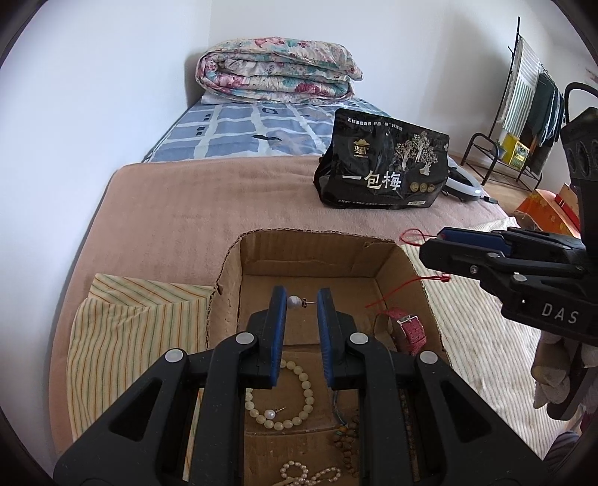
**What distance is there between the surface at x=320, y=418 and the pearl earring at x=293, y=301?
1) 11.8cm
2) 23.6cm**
1) 11.8cm

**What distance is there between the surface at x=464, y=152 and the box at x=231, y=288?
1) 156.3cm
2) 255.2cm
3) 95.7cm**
2) 255.2cm

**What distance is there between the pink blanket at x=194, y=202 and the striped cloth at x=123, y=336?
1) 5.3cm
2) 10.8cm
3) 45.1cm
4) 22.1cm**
4) 22.1cm

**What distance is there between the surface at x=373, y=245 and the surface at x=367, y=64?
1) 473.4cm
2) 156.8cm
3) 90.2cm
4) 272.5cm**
2) 156.8cm

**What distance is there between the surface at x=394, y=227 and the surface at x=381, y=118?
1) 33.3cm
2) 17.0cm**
2) 17.0cm

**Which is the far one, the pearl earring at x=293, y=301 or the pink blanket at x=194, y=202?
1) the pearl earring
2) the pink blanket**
2) the pink blanket

